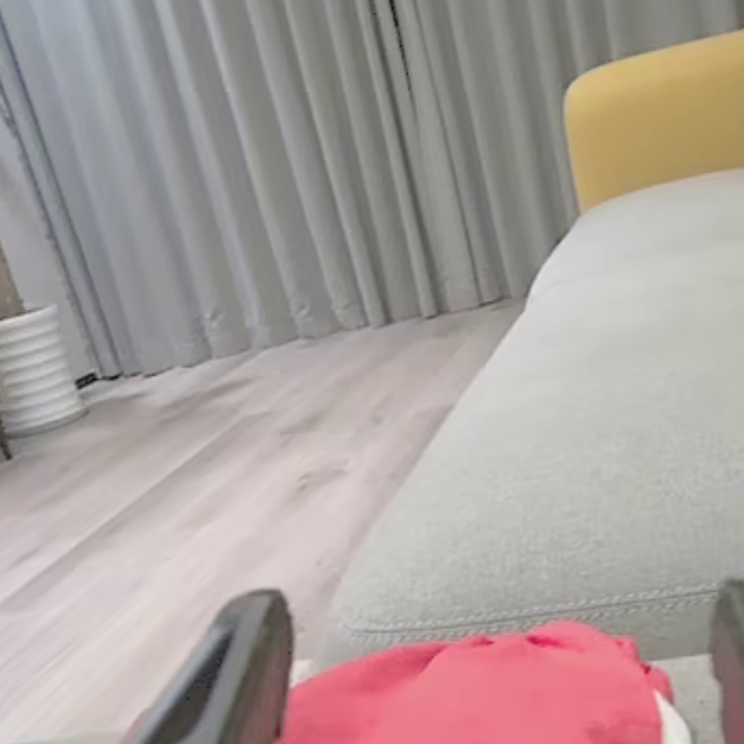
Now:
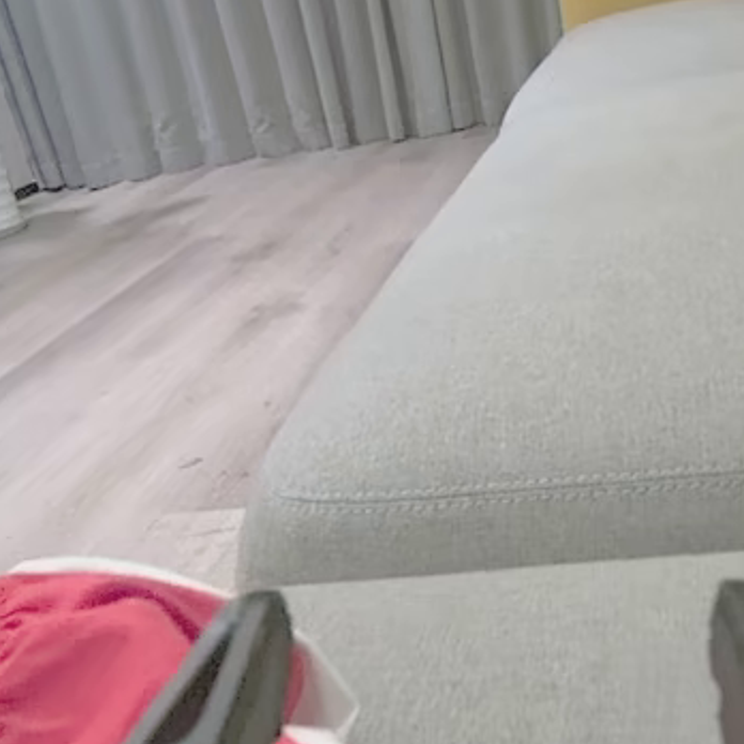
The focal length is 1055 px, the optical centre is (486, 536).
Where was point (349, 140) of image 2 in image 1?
[385, 319]
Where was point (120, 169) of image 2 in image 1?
[173, 357]
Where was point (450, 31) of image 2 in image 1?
[475, 216]
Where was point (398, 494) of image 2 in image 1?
[454, 621]
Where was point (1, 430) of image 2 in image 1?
[69, 600]
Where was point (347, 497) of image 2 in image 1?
[409, 625]
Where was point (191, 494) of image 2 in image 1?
hidden
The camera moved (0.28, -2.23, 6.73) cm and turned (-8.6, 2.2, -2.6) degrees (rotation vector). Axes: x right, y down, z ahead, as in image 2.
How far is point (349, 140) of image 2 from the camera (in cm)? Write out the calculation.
In image 1: (385, 319)
Lens distortion: small
With the camera's turn undone = (385, 319) rotated by (8.6, -2.2, 2.6) degrees = (353, 140)
Shift in x = 353 - 349 = 4 px, too small to triangulate
Depth ~ 356.1 cm
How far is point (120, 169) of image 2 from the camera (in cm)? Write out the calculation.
In image 1: (173, 357)
Lens distortion: small
With the camera's turn undone = (173, 357) rotated by (8.6, -2.2, 2.6) degrees = (128, 169)
Shift in x = 128 - 120 = 8 px, too small to triangulate
Depth ~ 372.2 cm
